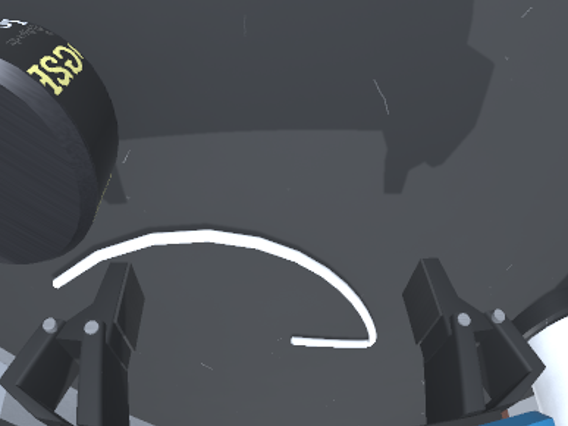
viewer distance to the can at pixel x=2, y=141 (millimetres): 74
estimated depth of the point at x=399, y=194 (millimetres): 150
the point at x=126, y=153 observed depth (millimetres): 123
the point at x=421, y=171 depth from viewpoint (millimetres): 142
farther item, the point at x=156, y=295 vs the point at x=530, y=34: point at x=156, y=295
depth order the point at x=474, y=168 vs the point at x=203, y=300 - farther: point at x=203, y=300
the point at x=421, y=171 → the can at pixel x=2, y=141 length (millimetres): 146
